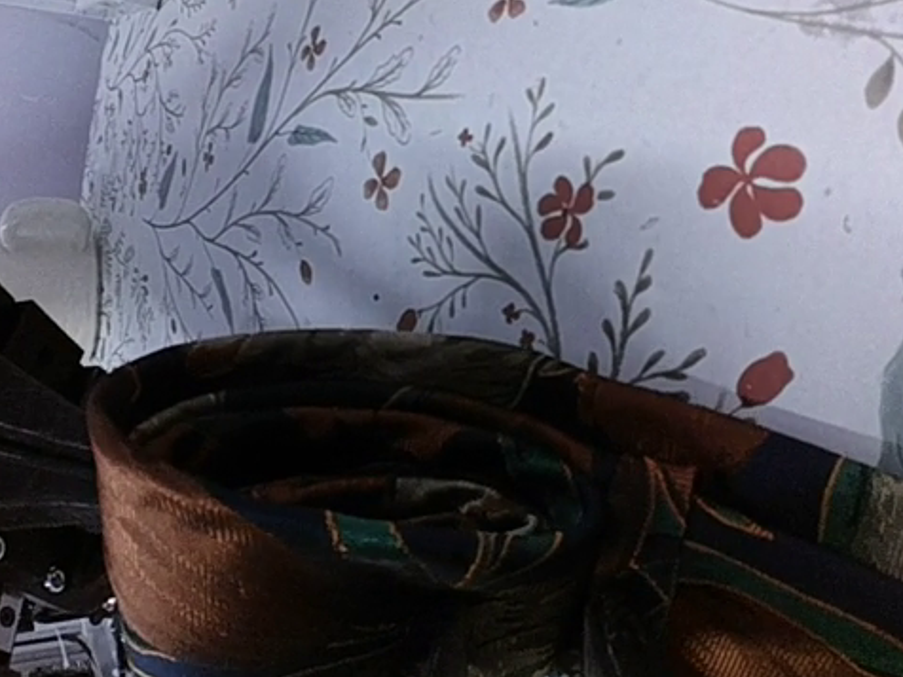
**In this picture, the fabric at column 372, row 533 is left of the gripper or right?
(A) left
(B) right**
(A) left

